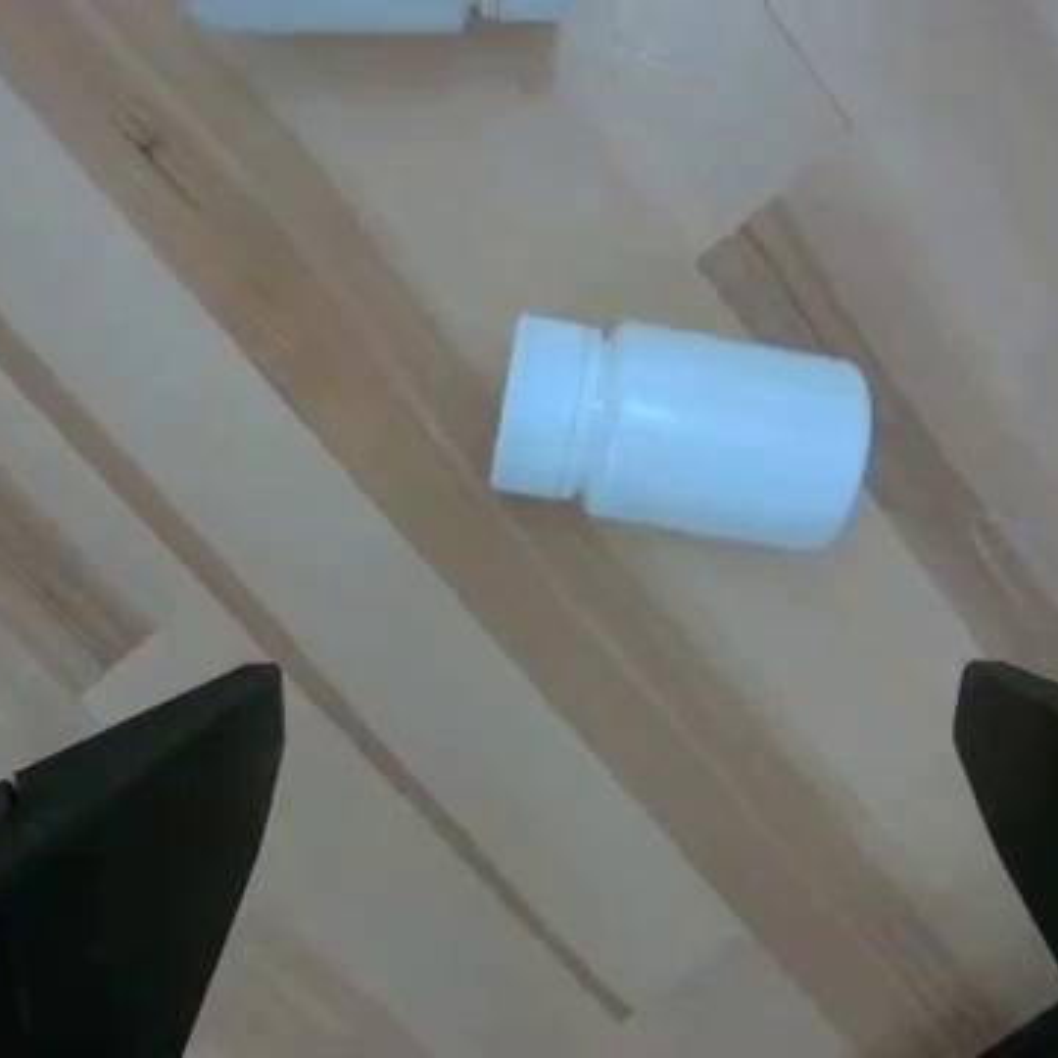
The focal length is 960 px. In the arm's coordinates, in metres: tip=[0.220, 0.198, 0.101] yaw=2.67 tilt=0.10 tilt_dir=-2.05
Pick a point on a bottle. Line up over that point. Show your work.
Bottle: pixel (668, 424)
Spot straight below the gripper: (587, 519)
Error right in the image ≈ 0.015 m
Error up in the image ≈ 0.020 m
Image right, in the arm's axes = (cos(yaw), sin(yaw)) = (cos(2.67), sin(2.67)) = (-0.891, 0.454)
Image up, in the arm's axes = (-sin(yaw), cos(yaw)) = (-0.454, -0.891)
Move = error right × image right + error up × image up = 0.015 × (-0.891, 0.454) + 0.020 × (-0.454, -0.891) = (-0.022, -0.011) m
New position = tip + move = (0.220, 0.198) + (-0.022, -0.011) = (0.198, 0.187) m
Distance to move = √((-0.022)² + (-0.011)²) = 0.025 m
Lined up before moving (within 0.02 m)? 0.025 ≥ 0.02, so no
